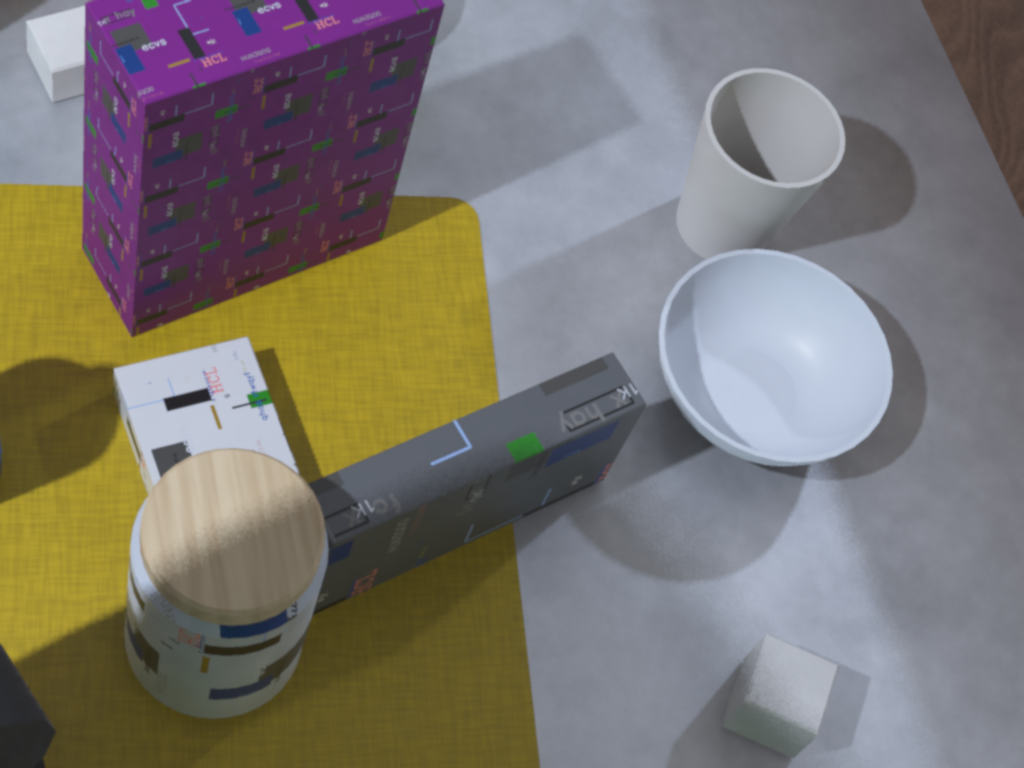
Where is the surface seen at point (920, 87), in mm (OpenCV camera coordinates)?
(267, -194, 1219)

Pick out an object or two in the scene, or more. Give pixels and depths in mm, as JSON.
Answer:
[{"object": "bowl", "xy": [774, 358], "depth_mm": 1089}, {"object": "cup", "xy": [766, 145], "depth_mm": 1108}]

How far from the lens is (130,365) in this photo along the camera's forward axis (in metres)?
0.97

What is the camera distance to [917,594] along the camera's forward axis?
1.04 metres

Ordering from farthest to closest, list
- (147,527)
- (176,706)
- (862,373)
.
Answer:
1. (862,373)
2. (176,706)
3. (147,527)

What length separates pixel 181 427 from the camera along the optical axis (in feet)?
3.16

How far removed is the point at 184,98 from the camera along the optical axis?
2.770ft

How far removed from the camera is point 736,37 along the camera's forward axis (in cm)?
120.7

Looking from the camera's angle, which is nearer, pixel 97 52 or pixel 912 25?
pixel 97 52

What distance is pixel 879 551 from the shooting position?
3.431 feet

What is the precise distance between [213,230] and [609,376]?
21.7 centimetres

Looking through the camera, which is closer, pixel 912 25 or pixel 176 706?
pixel 176 706

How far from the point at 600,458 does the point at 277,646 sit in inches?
8.73

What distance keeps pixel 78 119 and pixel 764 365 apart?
421 mm

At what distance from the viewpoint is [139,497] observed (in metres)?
0.97

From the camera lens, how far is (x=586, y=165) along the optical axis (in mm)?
1133

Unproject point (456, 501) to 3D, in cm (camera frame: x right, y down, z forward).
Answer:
(-2.7, 5.8, 92.2)

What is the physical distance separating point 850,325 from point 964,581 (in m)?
0.16
